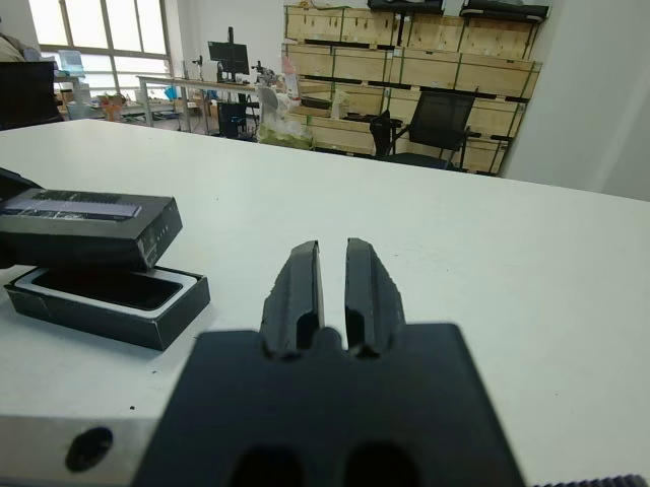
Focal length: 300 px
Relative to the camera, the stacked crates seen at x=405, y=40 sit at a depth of 8.6 feet.
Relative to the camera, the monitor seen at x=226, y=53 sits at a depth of 10.9 feet.
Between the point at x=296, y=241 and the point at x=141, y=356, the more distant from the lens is the point at x=296, y=241.
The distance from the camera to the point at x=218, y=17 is 11.5 feet.
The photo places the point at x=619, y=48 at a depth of 6.3 feet.
